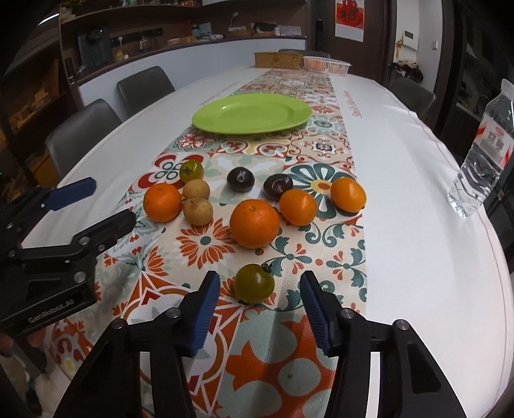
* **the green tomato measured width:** 0.028 m
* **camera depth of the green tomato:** 0.123 m
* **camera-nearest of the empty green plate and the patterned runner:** the patterned runner
